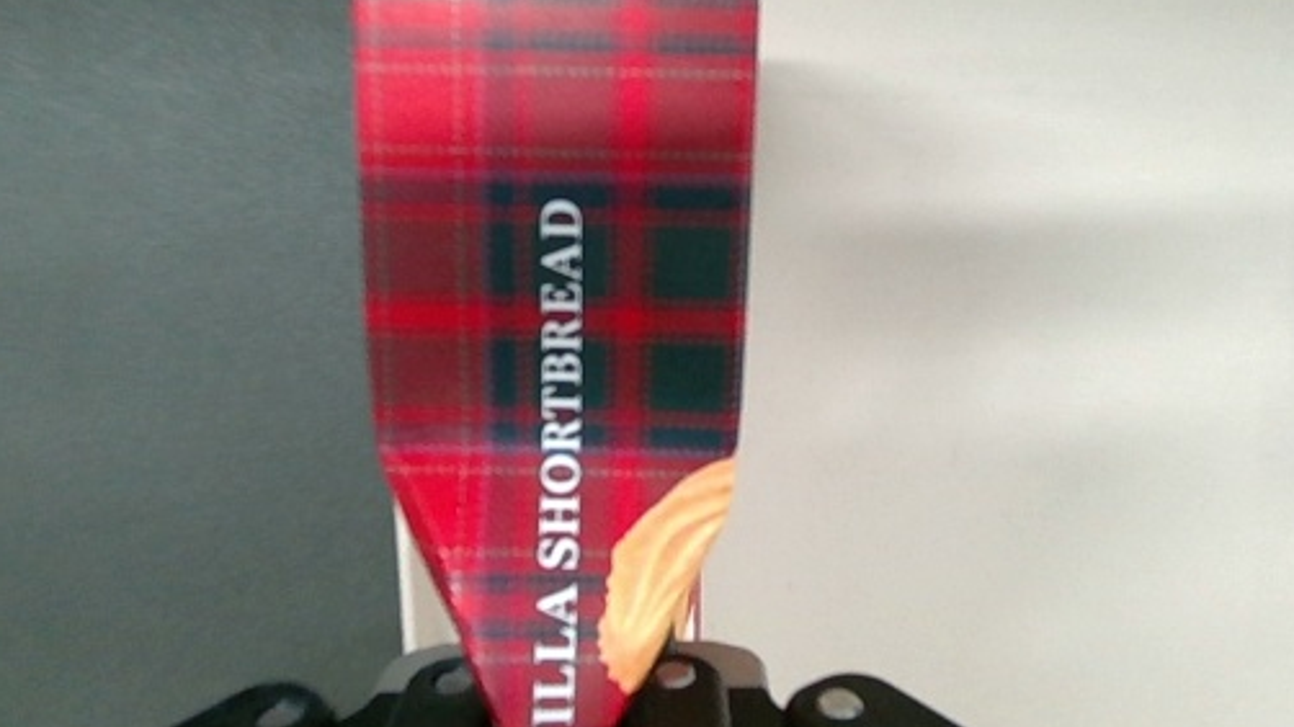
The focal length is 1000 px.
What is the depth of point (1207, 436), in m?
0.275
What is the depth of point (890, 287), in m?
0.261
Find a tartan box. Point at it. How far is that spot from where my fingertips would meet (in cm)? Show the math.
Where the fingertips would meet: pixel (580, 589), depth ≈ 16.3 cm
Tartan box: pixel (552, 119), depth ≈ 9.5 cm
Forward = object depth - fingertip depth = 9.5 - 16.3 = -6.8 cm
Right of the fingertips ≈ 0.2 cm
Down from the fingertips ≈ -6.7 cm
Straight-line distance = √(forward² + right² + down²) = √((-6.8)² + 0.2² + (-6.7)²) = 9.5 cm
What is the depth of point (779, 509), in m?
0.265
